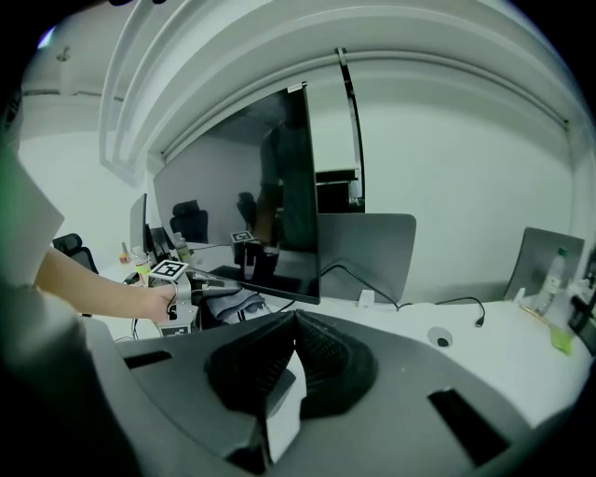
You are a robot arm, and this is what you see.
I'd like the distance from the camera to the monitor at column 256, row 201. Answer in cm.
about 22.7 centimeters

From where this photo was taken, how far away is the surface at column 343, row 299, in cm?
about 37.6 centimeters

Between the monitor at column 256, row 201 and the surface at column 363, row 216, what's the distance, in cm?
about 21.7 centimeters

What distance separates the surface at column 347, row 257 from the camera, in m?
about 0.324 meters

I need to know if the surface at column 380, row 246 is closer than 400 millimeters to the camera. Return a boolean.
true

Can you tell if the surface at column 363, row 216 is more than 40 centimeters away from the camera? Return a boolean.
false

